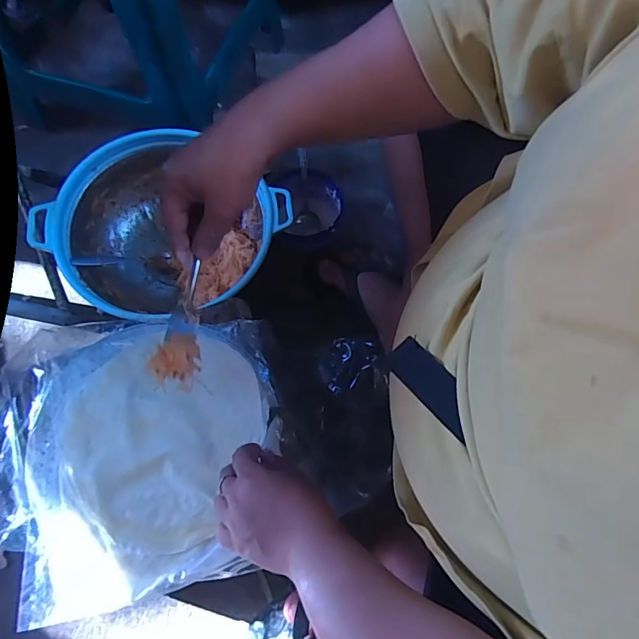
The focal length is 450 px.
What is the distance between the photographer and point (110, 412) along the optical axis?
448 mm

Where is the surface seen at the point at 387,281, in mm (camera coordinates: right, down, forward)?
(90, -50, 594)

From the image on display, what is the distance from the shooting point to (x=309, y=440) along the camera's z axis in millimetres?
461

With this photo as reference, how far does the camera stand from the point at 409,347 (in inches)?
11.00

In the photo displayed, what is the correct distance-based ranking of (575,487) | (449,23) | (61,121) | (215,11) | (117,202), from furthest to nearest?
(215,11)
(61,121)
(117,202)
(449,23)
(575,487)

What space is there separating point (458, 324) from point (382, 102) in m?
0.160

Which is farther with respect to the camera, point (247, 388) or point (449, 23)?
point (247, 388)

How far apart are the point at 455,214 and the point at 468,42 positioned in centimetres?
14.0

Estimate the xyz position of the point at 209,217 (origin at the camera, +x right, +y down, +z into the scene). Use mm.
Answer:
(-79, -73, 322)

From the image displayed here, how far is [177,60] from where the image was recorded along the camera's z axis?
0.579 m

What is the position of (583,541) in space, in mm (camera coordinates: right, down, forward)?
(78, 66, 133)

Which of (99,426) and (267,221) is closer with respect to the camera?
(99,426)

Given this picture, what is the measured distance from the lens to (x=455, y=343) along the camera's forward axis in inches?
10.41

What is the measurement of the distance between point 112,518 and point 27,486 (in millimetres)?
94

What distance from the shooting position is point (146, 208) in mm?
653

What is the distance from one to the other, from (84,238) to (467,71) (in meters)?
0.514

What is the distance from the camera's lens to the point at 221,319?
1.620 ft

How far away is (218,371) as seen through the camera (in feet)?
1.498

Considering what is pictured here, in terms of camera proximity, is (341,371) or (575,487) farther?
(341,371)

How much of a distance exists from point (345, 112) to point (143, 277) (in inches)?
16.83

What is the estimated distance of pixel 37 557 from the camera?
401 millimetres

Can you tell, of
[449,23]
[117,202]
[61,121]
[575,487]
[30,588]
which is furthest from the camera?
[61,121]

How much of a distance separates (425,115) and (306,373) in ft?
1.118
